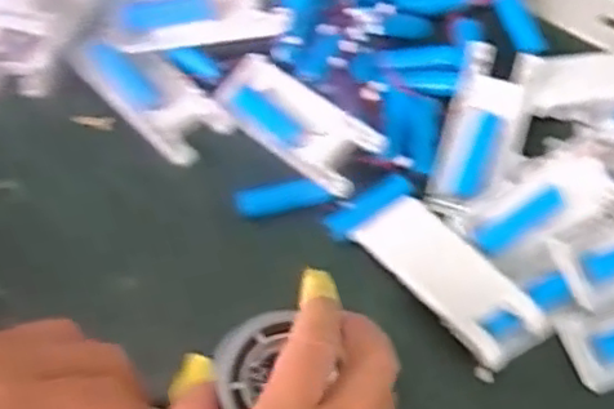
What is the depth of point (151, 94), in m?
0.439
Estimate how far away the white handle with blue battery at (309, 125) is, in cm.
43.1
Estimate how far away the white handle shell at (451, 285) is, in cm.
40.2
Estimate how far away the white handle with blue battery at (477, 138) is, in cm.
43.5
